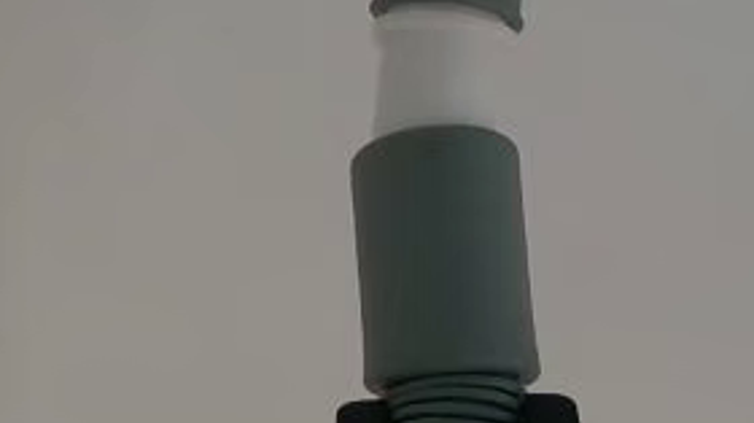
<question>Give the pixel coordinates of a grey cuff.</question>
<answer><442, 251></answer>
